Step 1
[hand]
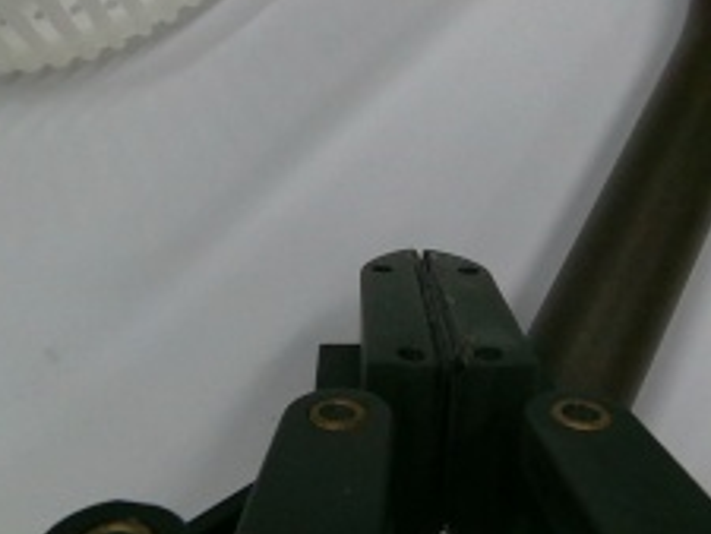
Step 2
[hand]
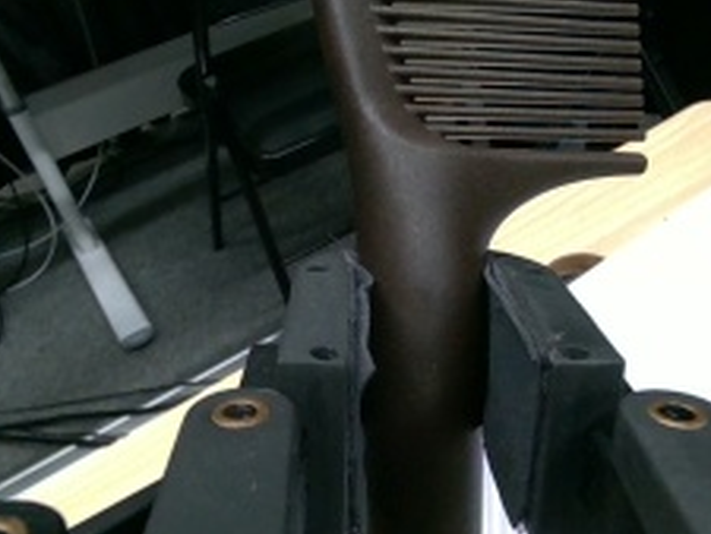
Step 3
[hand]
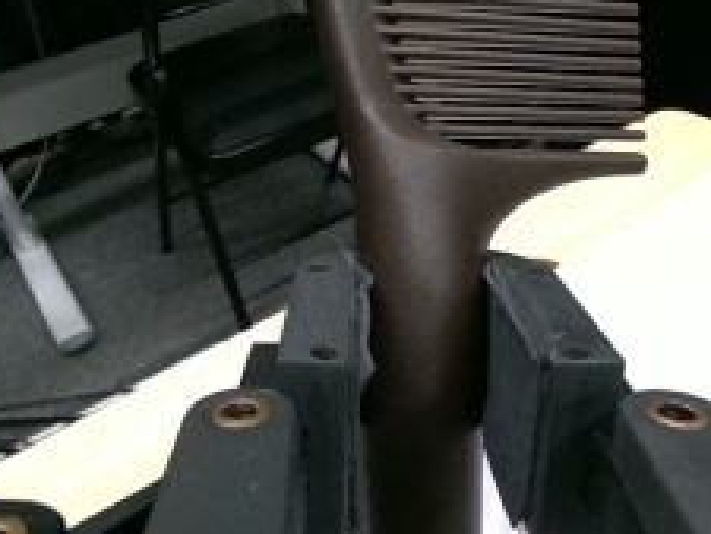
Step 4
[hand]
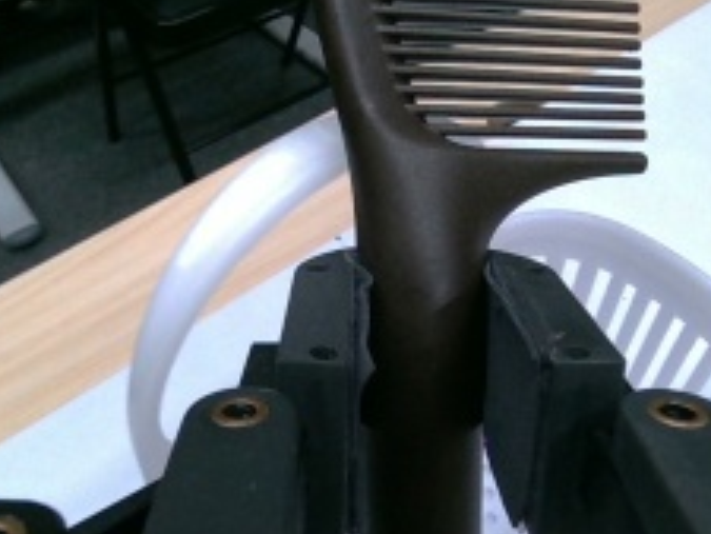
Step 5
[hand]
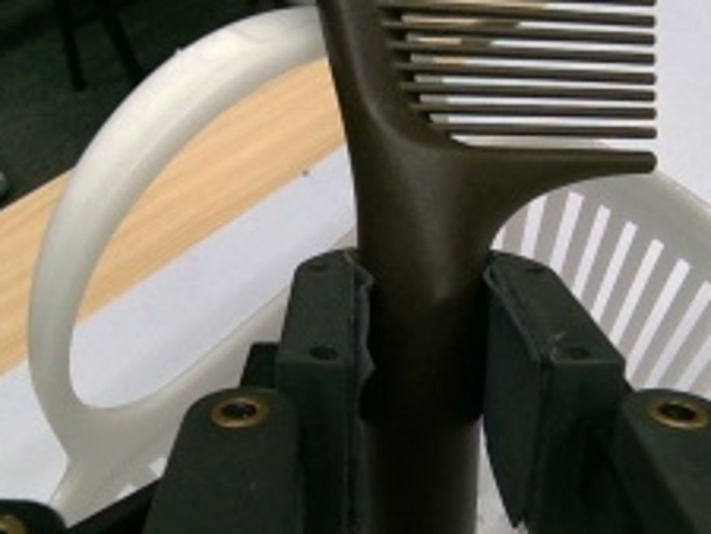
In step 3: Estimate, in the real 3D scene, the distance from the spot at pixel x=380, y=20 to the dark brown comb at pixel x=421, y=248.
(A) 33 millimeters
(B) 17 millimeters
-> (A) 33 millimeters
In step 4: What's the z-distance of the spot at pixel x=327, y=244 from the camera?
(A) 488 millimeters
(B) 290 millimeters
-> (B) 290 millimeters
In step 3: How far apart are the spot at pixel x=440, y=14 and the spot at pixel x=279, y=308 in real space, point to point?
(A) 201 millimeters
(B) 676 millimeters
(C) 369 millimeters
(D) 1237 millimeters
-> (D) 1237 millimeters
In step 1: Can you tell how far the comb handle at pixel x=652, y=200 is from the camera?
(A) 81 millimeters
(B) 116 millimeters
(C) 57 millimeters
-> (B) 116 millimeters
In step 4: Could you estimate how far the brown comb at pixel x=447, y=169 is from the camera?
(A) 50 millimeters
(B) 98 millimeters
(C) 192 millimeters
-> (B) 98 millimeters
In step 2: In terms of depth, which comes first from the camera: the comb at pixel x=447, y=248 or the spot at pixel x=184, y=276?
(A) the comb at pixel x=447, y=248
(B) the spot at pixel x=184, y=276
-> (A) the comb at pixel x=447, y=248
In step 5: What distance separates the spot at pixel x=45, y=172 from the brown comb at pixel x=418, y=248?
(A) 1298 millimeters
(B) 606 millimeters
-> (A) 1298 millimeters
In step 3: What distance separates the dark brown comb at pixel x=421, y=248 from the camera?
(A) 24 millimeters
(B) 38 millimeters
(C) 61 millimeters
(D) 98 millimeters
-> (D) 98 millimeters
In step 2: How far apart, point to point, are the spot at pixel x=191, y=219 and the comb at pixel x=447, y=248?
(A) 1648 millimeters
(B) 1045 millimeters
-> (A) 1648 millimeters
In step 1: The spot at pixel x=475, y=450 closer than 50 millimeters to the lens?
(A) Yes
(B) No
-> (B) No
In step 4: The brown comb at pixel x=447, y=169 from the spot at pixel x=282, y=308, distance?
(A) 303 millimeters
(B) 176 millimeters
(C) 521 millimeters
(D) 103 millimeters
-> (B) 176 millimeters
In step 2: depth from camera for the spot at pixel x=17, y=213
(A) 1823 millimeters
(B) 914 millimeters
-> (A) 1823 millimeters
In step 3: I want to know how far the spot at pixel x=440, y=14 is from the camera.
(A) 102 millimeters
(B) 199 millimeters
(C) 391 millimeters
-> (A) 102 millimeters
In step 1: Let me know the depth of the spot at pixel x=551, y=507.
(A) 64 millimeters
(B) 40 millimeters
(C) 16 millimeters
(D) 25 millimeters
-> (A) 64 millimeters
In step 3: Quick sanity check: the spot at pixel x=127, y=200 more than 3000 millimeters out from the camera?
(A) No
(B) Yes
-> (A) No
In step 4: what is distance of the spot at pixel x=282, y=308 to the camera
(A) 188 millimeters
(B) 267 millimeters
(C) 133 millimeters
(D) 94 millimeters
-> (B) 267 millimeters
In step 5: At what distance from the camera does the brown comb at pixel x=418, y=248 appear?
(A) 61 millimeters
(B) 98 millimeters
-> (B) 98 millimeters
